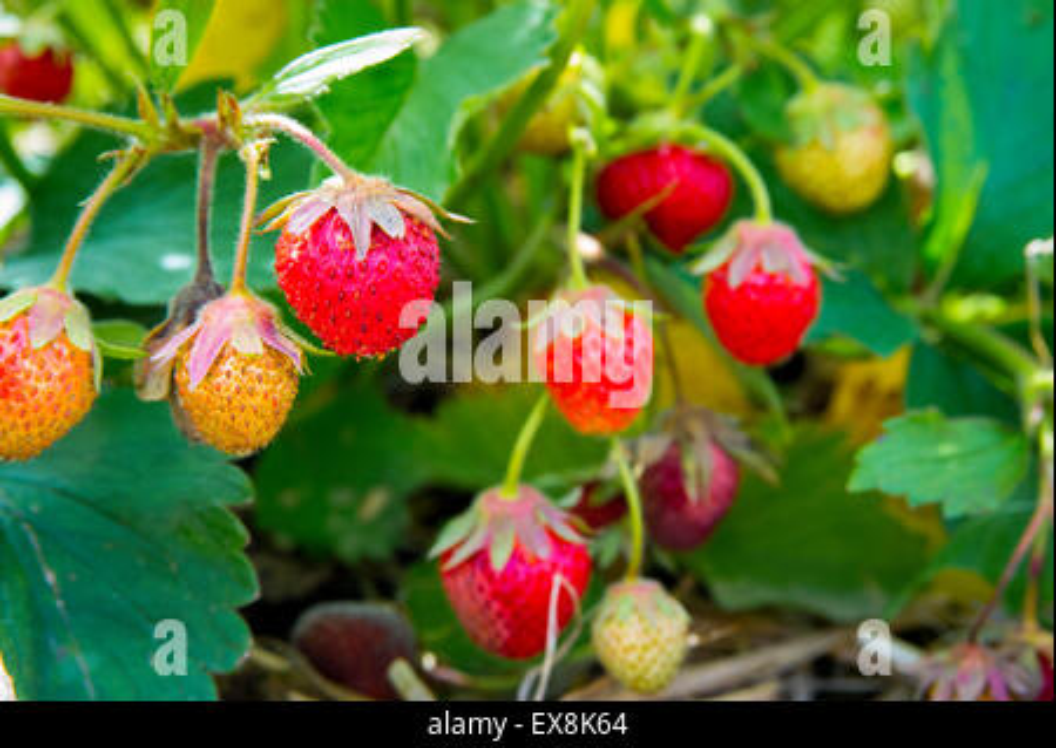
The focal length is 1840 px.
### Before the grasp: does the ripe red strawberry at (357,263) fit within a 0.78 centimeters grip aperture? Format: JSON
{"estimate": false}

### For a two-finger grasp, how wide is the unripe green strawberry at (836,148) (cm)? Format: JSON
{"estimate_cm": 1.9}

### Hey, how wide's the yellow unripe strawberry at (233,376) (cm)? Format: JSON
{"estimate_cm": 1.7}

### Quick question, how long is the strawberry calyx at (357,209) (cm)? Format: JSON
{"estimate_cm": 2.3}

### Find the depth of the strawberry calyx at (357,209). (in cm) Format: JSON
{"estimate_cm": 21.6}

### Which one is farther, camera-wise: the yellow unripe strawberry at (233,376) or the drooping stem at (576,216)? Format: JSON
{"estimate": "drooping stem"}

